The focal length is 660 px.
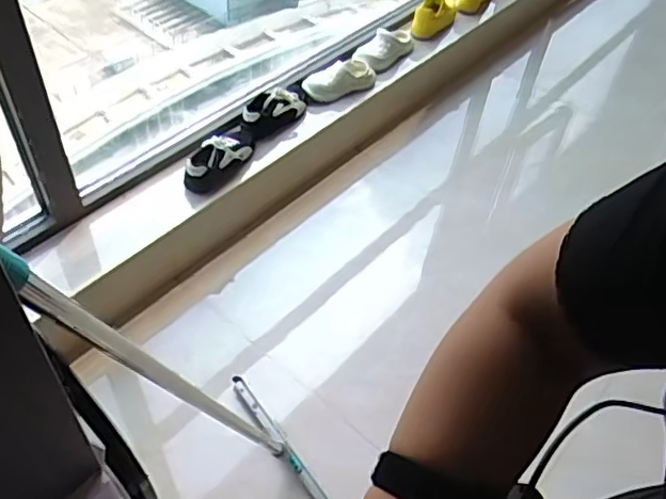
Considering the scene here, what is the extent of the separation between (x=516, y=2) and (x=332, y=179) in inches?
42.00

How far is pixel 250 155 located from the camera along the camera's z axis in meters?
1.745

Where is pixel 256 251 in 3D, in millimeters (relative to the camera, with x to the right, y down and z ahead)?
(-234, 5, 2007)

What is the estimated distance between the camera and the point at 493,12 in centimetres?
244.3

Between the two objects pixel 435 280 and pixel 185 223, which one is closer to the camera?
pixel 185 223

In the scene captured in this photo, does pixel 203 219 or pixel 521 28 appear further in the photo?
pixel 521 28

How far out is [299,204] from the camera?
2.072m

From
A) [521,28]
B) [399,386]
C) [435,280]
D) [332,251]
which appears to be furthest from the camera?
[521,28]

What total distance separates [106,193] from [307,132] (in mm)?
665

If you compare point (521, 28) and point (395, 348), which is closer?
point (395, 348)

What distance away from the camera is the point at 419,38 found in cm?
219.1

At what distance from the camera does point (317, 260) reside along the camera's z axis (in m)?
2.235

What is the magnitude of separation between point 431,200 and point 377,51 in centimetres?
70.2

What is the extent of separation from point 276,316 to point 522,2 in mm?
1587

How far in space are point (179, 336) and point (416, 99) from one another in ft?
3.867

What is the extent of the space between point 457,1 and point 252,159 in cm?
100.2

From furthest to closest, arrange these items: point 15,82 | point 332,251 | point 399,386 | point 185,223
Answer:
point 332,251 > point 185,223 > point 399,386 > point 15,82

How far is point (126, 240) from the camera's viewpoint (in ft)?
5.489

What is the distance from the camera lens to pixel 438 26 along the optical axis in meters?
2.261

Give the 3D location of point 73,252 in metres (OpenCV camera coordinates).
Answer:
(-0.642, 0.007, 1.618)

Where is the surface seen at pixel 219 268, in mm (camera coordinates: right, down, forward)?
(-332, 55, 1913)

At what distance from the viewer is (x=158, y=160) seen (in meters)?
1.622

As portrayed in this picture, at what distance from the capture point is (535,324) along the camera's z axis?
0.356 m
